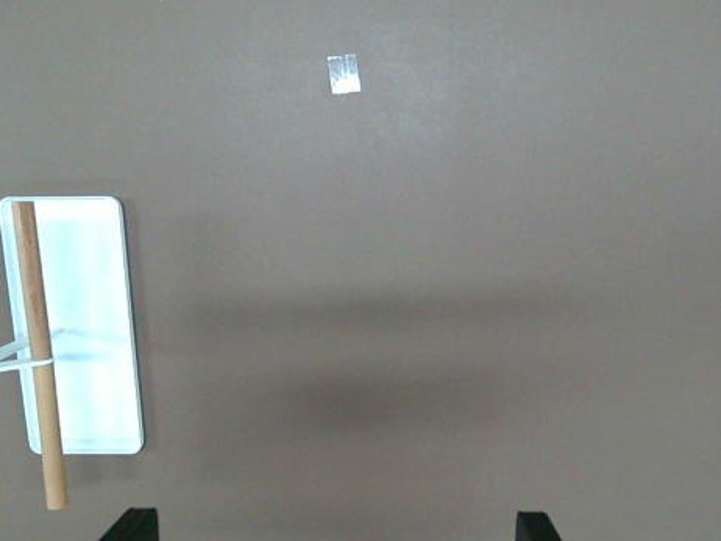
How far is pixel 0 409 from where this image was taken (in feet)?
1.837

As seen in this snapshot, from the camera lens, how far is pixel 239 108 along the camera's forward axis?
51.2cm

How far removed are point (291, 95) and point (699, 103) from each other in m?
0.340

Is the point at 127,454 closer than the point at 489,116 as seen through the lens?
No

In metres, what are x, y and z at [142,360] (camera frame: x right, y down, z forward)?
(-0.197, 0.082, 0.549)

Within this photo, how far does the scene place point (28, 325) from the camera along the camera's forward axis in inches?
17.23

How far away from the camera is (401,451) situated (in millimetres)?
554

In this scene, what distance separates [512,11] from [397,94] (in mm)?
113

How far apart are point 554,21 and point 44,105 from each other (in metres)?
0.428

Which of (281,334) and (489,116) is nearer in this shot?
(489,116)

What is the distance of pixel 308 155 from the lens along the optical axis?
0.516 meters

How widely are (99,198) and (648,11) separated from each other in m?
0.480

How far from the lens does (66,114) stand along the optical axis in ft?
1.700

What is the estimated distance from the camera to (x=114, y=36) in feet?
1.664

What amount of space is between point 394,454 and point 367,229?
0.687 feet

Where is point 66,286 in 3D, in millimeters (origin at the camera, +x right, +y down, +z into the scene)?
(-259, 14, 537)

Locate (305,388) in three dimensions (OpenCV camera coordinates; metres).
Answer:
(-0.050, 0.108, 0.547)

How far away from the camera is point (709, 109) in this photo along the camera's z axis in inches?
19.62

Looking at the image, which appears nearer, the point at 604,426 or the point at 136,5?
the point at 136,5

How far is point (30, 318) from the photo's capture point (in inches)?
17.18

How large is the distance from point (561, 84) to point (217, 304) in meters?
0.347
